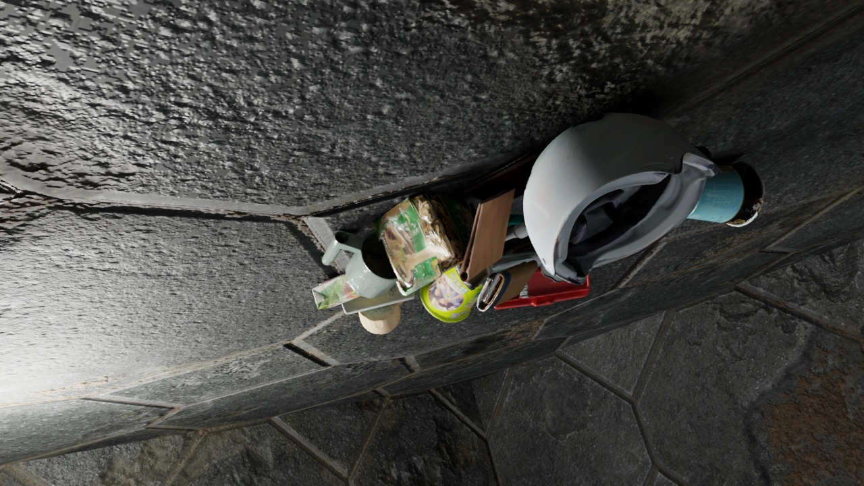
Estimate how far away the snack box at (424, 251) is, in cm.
87.9
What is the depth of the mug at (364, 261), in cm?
93.9
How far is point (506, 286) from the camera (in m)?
1.102
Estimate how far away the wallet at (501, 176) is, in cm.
85.3
